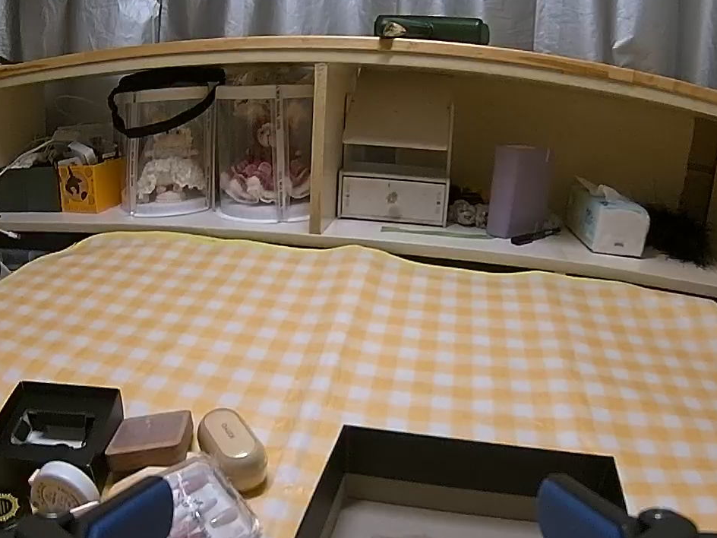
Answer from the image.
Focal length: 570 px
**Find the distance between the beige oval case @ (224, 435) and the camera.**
The beige oval case @ (224, 435) has a depth from the camera of 423 millimetres.

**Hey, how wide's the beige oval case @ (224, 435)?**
The true width of the beige oval case @ (224, 435) is 38 millimetres.

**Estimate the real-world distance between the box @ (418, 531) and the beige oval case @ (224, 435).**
The distance of the box @ (418, 531) from the beige oval case @ (224, 435) is about 163 millimetres.

